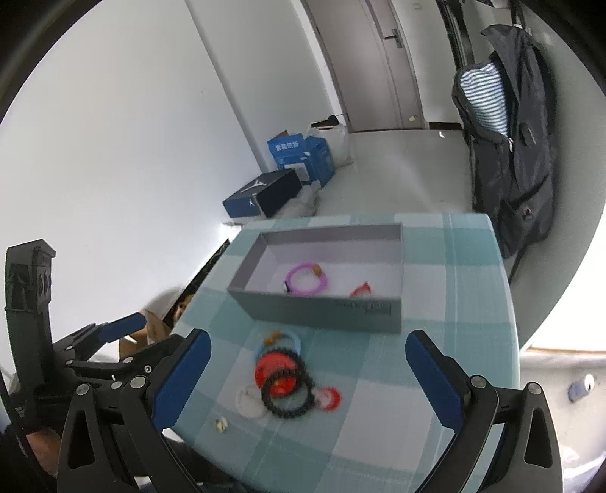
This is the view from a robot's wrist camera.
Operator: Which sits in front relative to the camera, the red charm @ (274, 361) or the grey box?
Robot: Should be the red charm.
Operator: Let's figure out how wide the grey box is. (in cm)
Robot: About 11.4 centimeters.
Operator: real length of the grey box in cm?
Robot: It's 19.3 centimeters long.
